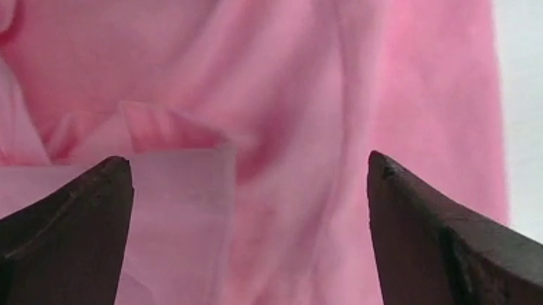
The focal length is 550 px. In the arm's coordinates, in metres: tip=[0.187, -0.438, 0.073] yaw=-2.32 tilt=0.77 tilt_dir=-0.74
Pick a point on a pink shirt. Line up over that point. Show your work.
Pink shirt: at (208, 225)
Where the gripper would land: (249, 140)
Gap right in the picture ~ -0.015 m
Gap up in the picture ~ -0.031 m
Picture right, in the arm's axes = (cos(yaw), sin(yaw)) = (cos(-2.32), sin(-2.32)) = (-0.681, -0.732)
Picture up, in the arm's axes = (-sin(yaw), cos(yaw)) = (0.732, -0.681)
Move = gap right * picture right + gap up * picture up = -0.015 * (-0.681, -0.732) + (-0.031) * (0.732, -0.681) = (-0.012, 0.032) m
Target = tip + move = (0.187, -0.438) + (-0.012, 0.032) = (0.175, -0.406) m
Distance to move = sqrt((-0.012)**2 + 0.032**2) = 0.034 m
Lined up before moving (within 0.02 m)? 0.034 >= 0.02, so no
